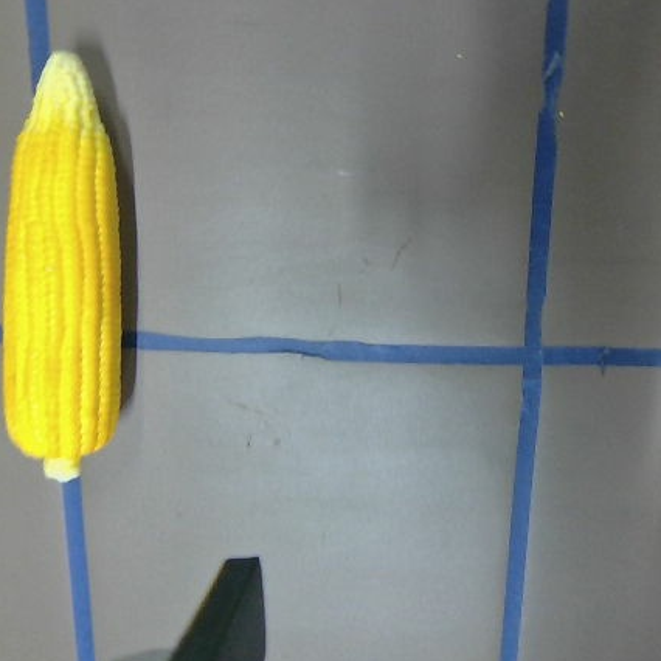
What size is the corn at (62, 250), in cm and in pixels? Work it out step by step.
Actual size ≈ 20.2 cm
Edge pixels: (62, 53), (62, 480)
Size in pixels = 480 − 53 = 427 px
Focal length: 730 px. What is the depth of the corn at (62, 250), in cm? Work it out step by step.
Distance = focal length × actual size / size in pixels = 730 × 20.2 / 427 = 34.5 cm
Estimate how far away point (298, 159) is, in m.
0.344
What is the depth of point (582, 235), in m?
0.356
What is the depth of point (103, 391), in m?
0.347
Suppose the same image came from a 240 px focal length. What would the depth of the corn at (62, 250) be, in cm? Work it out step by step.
Distance = focal length × actual size / size in pixels = 240 × 20.2 / 427 = 11.4 cm
